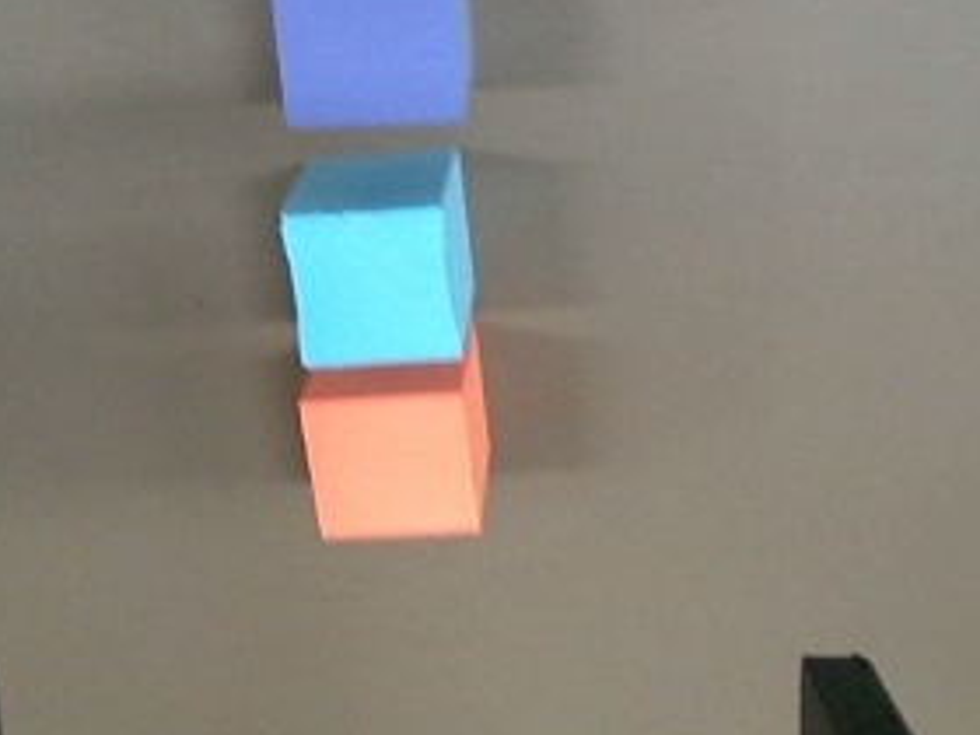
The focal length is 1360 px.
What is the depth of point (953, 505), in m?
0.565
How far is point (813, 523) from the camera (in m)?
0.572
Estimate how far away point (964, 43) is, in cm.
49.2
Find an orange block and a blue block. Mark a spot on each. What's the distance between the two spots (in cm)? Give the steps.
Orange block: pixel (393, 435), depth ≈ 50.1 cm
Blue block: pixel (379, 250), depth ≈ 47.4 cm
Difference across the image ≈ 7.0 cm
Depth difference = 50.1 − 47.4 = 2.7 cm
Total distance = √(difference across the image² + depth difference²) = √(7.0² + 2.7²) = 7.5 cm
